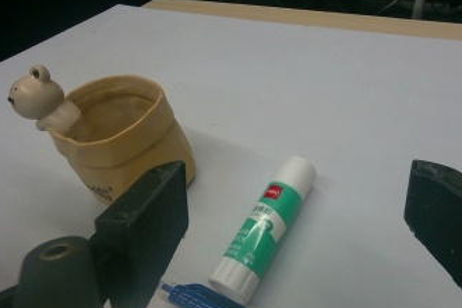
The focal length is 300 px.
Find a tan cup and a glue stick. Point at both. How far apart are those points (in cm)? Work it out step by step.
Tan cup: at (126, 138), depth ≈ 16.6 cm
Glue stick: at (235, 278), depth ≈ 15.4 cm
Offset across the image ≈ 9.5 cm
Depth offset = 16.6 - 15.4 = 1.2 cm
Distance = √(offset across the image² + depth offset²) = √(9.5² + 1.2²) = 9.6 cm
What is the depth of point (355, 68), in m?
0.315
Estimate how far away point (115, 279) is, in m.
0.067
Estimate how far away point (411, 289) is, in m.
0.162
